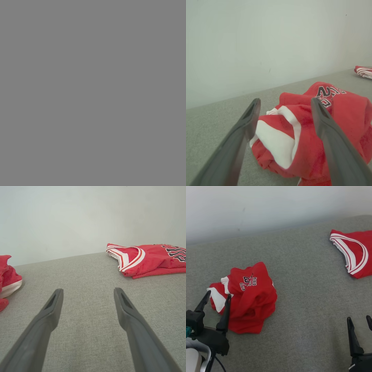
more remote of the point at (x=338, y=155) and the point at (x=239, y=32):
point at (x=239, y=32)
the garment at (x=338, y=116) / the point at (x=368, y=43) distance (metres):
0.783
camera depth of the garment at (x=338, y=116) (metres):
0.129
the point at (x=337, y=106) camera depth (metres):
0.137
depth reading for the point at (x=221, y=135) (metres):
0.217
